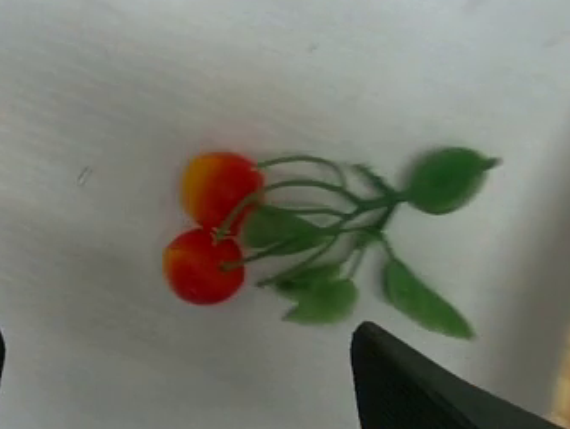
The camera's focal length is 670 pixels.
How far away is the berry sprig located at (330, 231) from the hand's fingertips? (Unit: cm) 7.6
